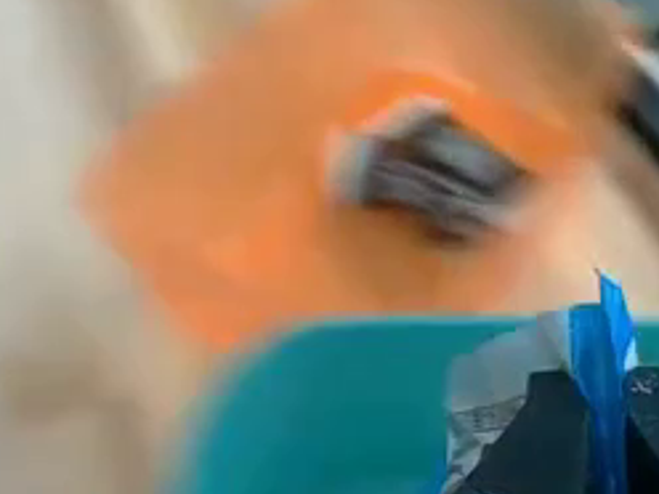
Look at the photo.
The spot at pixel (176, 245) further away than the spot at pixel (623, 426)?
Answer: yes
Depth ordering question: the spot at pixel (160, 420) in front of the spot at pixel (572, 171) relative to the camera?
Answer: yes
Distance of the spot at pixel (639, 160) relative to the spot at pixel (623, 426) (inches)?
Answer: about 12.0 inches
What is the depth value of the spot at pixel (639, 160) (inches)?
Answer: about 14.5 inches
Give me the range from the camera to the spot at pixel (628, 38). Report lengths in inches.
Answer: about 12.8 inches
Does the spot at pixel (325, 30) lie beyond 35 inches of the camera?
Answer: no
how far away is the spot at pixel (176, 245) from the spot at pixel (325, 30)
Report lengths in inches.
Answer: about 4.2 inches
